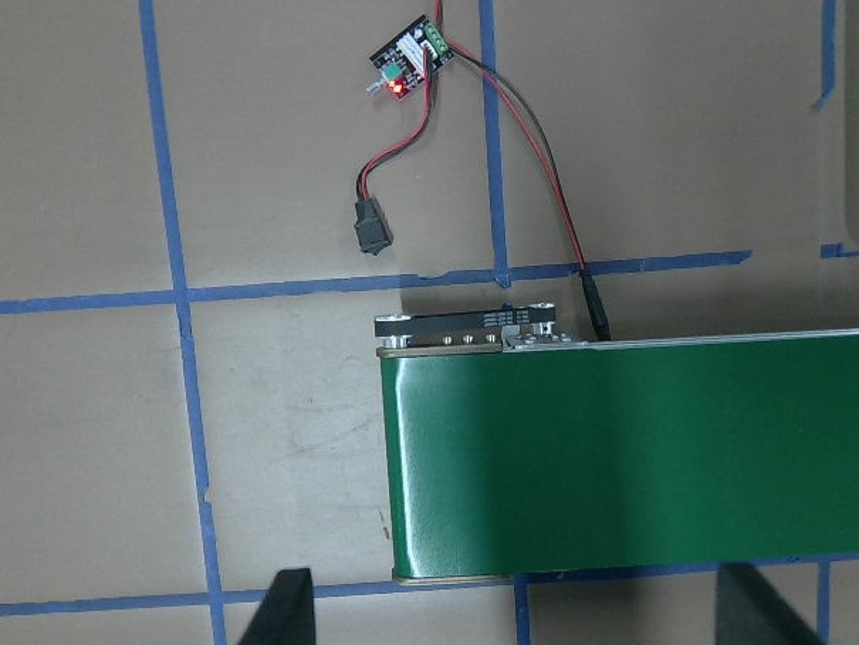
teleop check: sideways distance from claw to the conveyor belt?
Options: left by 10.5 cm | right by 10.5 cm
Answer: right by 10.5 cm
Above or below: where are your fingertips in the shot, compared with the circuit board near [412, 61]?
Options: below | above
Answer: below
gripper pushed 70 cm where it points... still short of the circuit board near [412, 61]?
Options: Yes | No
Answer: No
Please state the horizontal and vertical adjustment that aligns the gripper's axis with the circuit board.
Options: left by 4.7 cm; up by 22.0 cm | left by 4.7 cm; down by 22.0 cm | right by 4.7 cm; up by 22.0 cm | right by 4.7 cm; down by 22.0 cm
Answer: left by 4.7 cm; up by 22.0 cm
